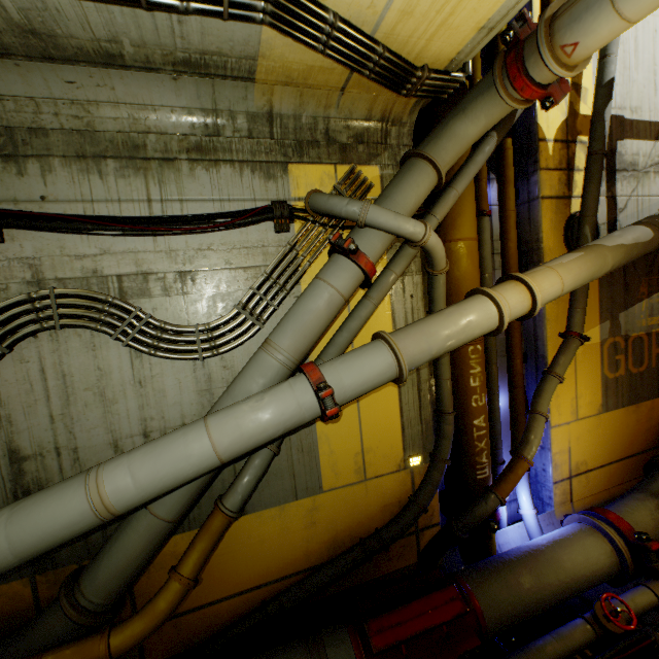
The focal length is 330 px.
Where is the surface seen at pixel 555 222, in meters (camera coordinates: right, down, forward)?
(3.91, -1.85, 5.71)

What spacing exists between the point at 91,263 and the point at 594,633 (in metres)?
7.44

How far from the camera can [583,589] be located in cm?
455

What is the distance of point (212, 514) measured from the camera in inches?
141

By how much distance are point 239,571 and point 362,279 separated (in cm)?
415

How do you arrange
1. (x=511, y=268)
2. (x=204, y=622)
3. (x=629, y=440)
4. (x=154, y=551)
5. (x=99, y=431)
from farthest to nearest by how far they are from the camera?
1. (x=629, y=440)
2. (x=511, y=268)
3. (x=204, y=622)
4. (x=99, y=431)
5. (x=154, y=551)

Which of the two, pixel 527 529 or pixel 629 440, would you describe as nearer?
pixel 527 529

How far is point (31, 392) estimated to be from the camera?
357cm

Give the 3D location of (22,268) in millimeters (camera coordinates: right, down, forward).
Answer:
(-3248, -648, 3482)

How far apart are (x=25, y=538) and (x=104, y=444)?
49.6 inches

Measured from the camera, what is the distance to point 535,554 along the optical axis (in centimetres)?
467

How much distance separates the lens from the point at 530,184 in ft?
18.7

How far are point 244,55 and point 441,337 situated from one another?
3535mm

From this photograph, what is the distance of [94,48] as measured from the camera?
3.02m

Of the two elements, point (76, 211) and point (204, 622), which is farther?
point (204, 622)

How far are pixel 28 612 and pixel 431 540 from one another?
513 cm

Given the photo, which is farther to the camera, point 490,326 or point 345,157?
point 345,157

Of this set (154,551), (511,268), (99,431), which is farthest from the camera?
(511,268)

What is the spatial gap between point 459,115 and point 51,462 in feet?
20.1

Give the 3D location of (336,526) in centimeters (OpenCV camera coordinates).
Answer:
(10, 284, 475)

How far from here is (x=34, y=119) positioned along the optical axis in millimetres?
3432

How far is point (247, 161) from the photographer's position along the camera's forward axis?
162 inches

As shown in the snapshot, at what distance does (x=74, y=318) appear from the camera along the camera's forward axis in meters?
3.65
